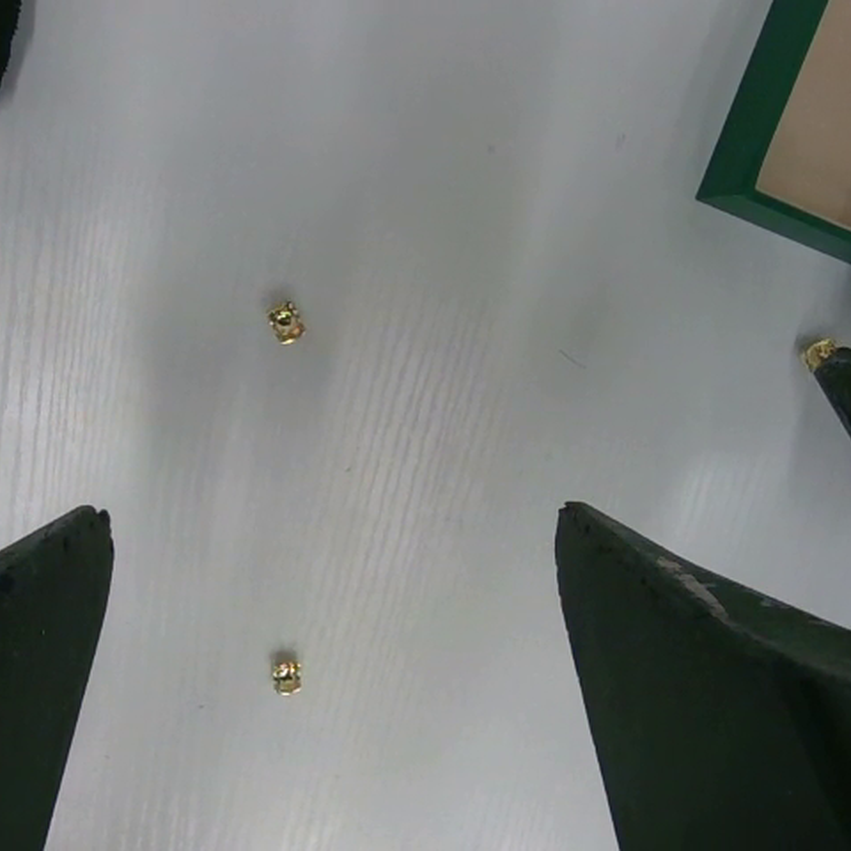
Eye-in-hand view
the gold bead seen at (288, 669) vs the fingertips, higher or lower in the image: lower
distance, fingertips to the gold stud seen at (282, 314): 10.3 centimeters
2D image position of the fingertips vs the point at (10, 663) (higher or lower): higher
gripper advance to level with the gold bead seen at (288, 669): 2.3 centimeters
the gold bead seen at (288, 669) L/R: left
